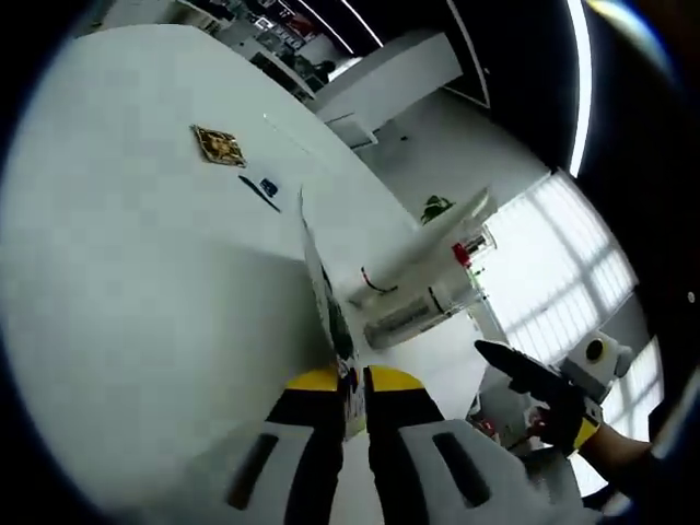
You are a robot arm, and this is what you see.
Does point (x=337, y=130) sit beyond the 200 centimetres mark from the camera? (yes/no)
no
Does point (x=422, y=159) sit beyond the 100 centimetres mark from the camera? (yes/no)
yes
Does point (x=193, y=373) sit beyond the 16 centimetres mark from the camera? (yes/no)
no
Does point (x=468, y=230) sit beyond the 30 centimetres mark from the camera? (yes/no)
no
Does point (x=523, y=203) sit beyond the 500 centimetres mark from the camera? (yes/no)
no
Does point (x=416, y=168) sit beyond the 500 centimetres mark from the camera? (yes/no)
no
